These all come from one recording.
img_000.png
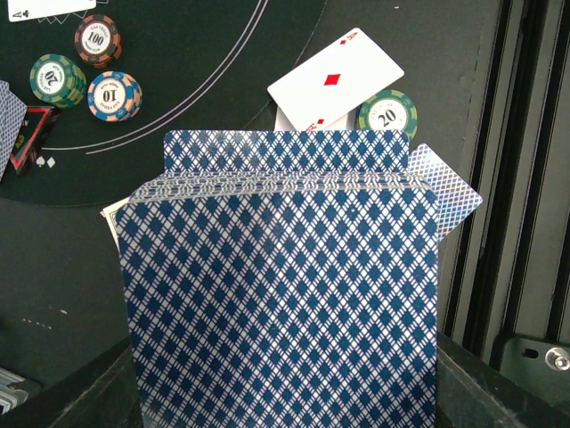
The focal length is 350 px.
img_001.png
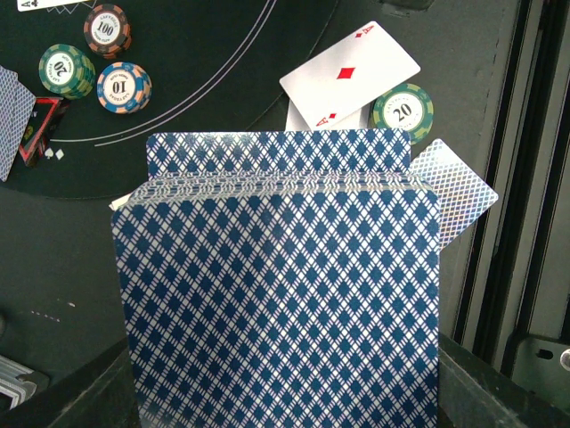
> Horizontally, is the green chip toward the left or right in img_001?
right
